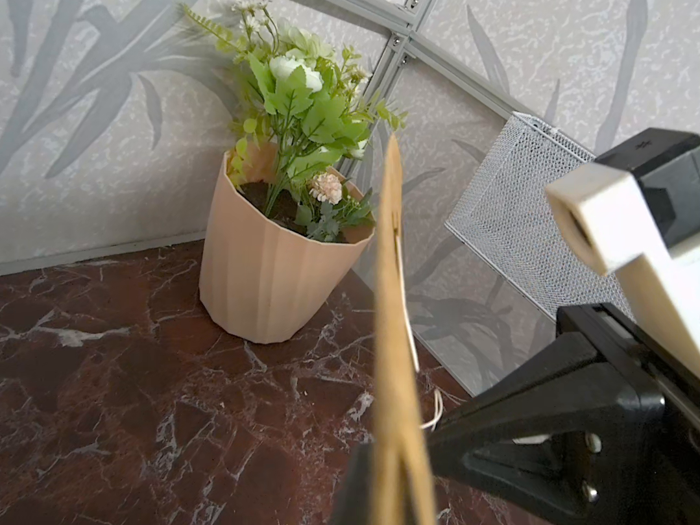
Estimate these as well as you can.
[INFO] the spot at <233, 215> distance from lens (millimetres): 483
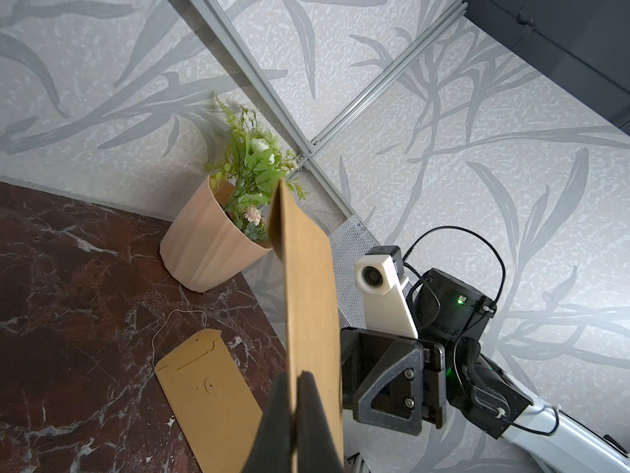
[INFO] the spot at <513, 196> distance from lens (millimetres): 711
